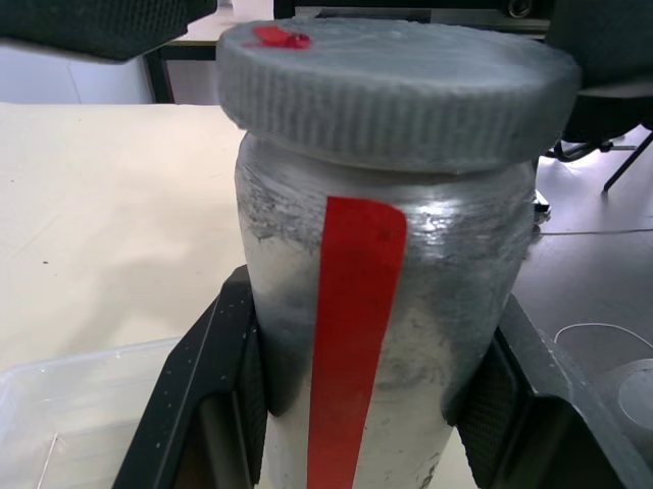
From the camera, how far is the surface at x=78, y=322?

It's about 274 millimeters away.

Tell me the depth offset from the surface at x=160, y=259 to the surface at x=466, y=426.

-255 millimeters.

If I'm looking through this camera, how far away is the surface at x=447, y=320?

57 millimeters or so.

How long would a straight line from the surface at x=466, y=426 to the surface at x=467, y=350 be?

Looks like 22 millimeters.

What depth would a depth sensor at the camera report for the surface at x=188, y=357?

About 63 millimeters.

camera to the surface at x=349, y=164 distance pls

About 50 millimeters from the camera.

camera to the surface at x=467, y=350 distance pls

That's 62 millimeters.

